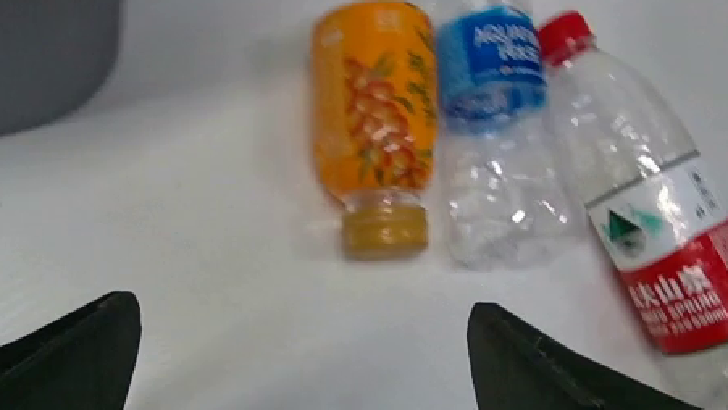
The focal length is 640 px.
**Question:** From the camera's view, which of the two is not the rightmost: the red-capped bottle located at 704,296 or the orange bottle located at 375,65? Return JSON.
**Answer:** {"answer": "the orange bottle"}

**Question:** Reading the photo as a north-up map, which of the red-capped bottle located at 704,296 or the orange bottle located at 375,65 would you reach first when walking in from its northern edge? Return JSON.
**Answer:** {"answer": "the orange bottle"}

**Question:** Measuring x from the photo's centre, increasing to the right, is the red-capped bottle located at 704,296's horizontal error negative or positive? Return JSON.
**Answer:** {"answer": "positive"}

